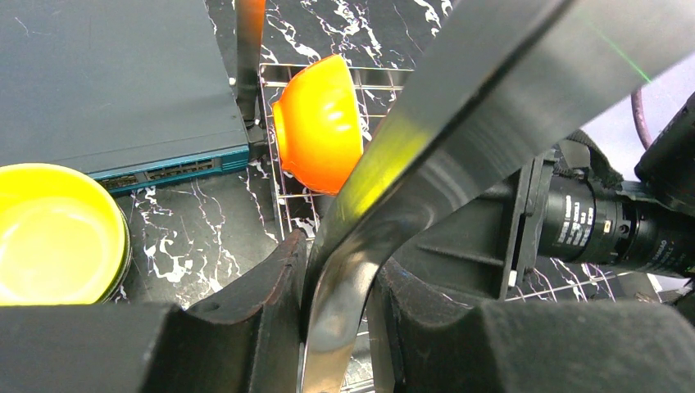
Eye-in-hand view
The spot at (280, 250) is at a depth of 0.121 m.
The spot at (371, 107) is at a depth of 0.432 m.
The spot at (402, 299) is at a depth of 0.081 m.
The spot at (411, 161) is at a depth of 0.062 m.
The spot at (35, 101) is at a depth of 0.283 m.
